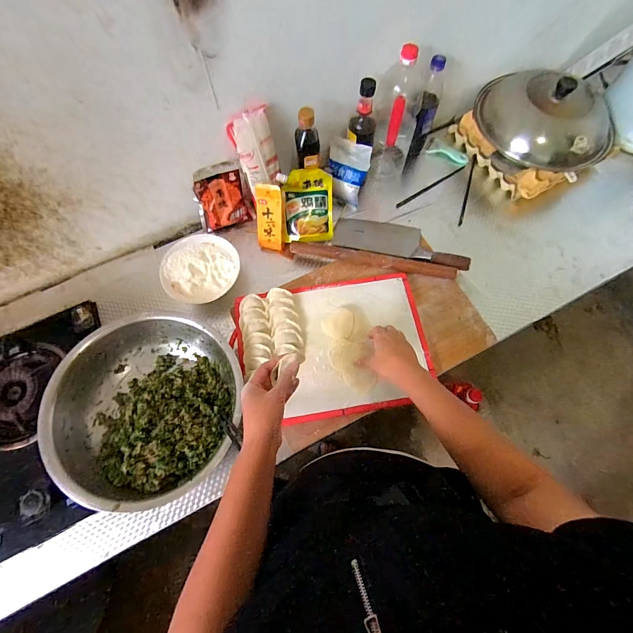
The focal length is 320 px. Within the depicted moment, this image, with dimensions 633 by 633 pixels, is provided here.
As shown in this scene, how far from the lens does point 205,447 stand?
57.9 centimetres

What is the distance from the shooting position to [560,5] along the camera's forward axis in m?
0.83

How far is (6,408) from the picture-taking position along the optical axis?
25.23 inches

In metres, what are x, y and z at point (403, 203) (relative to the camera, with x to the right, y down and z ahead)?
(0.225, -0.292, 0.831)

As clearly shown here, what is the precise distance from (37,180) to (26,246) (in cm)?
17.6

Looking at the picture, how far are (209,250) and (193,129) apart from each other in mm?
241

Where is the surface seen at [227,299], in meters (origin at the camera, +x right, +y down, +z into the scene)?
(-0.211, -0.041, 0.757)

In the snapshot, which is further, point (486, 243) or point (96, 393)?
point (486, 243)

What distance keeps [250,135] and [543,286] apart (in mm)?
731

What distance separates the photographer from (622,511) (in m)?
1.31

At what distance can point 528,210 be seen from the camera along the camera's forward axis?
831 mm

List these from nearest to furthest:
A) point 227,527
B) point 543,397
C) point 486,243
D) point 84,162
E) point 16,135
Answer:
point 227,527, point 16,135, point 84,162, point 486,243, point 543,397

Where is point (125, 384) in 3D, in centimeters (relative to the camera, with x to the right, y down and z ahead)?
(-39.3, 14.1, 66.0)

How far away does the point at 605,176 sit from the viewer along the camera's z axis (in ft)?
2.70

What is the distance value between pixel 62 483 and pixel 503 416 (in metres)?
1.49

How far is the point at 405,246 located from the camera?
75.7 cm

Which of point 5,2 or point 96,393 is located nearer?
point 5,2

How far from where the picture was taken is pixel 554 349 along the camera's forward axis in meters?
1.49

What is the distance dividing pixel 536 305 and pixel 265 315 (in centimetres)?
61.5

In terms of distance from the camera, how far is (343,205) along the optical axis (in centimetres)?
82.6

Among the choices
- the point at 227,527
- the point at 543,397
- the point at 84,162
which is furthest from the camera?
the point at 543,397

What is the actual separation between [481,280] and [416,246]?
16.6 cm

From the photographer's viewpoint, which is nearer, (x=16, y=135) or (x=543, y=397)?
(x=16, y=135)
